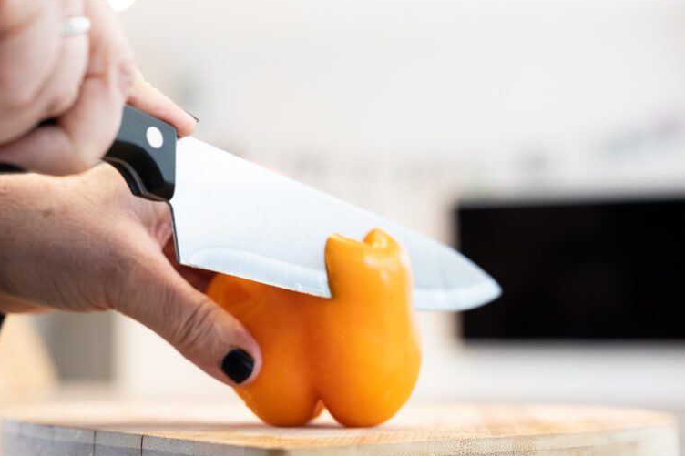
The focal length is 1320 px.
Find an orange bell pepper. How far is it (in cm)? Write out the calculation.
Position in the image: (332, 337)
Opposite edges: (241, 397), (411, 286)
Size in the image = √((411 - 241)² + (397 - 286)²) = 203 px
Physical size ≈ 8.2 cm
Distance from the camera = focal length × physical size / size in the image = 1320 × 8.2 / 203 = 53.3 cm
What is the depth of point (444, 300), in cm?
59.2
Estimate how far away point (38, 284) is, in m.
0.546
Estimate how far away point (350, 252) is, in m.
0.535
